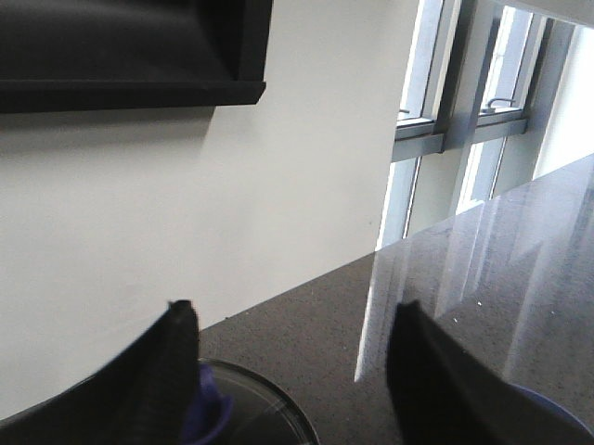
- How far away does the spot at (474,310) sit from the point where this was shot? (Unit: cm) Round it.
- 70 centimetres
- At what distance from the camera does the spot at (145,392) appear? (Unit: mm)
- 77 millimetres
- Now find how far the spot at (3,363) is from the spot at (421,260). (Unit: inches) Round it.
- 25 inches
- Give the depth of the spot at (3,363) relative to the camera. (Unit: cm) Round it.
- 42 centimetres
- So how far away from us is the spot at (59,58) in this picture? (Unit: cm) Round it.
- 33 centimetres
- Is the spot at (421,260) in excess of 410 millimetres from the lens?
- Yep
